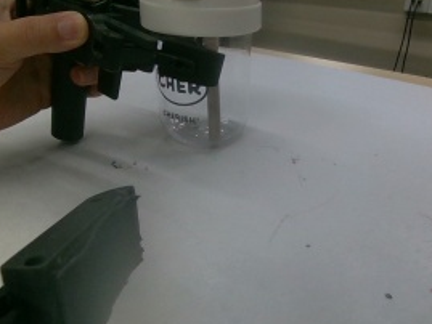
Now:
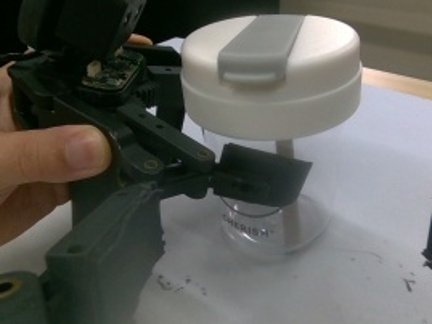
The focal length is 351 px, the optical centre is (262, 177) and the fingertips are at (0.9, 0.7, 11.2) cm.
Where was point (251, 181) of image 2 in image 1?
[182, 59]
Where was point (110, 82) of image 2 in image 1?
out of view
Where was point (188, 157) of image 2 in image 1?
[140, 39]
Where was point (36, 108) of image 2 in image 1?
[34, 5]
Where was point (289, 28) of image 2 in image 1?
out of view
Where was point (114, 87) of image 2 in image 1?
[90, 0]
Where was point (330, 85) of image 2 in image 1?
[237, 2]
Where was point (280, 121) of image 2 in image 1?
[203, 22]
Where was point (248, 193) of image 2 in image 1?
[180, 68]
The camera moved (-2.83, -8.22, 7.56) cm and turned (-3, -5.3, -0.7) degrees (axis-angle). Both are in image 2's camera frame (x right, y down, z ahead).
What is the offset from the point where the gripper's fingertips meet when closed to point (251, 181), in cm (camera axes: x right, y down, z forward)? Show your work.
Same point in image 1: (182, 59)
Lens distortion: small
Without the rotation = (182, 59) rotated by (3, 5.3, 0.7) degrees = (216, 40)
Parallax in y = 40 - 181 = -141 px
Pixels from centre = 40 - 177 = -137 px
Depth = (focal length * move down - pixels from centre * move ahead) / parallax = (351 * (-8.22) - (-137) * 7.56) / (-141) = (-2885.22 - (-1035.72)) / (-141) = -1849.5 / (-141) = 13.1 cm
Right of the camera = (x - centre x) * depth / focal length = (251 - 262) * 13.1 / 351 = -0.4 cm
Down from the camera = (y - centre y) * depth / focal length = (181 - 177) * 13.1 / 351 = 0.1 cm
Offset = (right, down, depth) - fingertips = (-0.4, 0.1, 13.1) - (0.9, 0.7, 11.2) = (-1.3, -0.6, 1.9) cm
Is that point where the fingertips would close? no
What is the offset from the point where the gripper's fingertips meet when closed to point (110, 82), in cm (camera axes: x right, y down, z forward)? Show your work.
Same point in image 1: out of view, so can't triangulate
Depth by eye ≈ 14.4 cm
Right of the camera = (x - centre x) * depth / focal length = (110 - 262) * 14.4 / 351 = -6.2 cm
Down from the camera = (y - centre y) * depth / focal length = (82 - 177) * 14.4 / 351 = -3.9 cm
Offset = (right, down, depth) - fingertips = (-6.2, -3.9, 14.4) - (0.9, 0.7, 11.2) = (-7.1, -4.6, 3.2) cm
Is that point where the fingertips would close? no
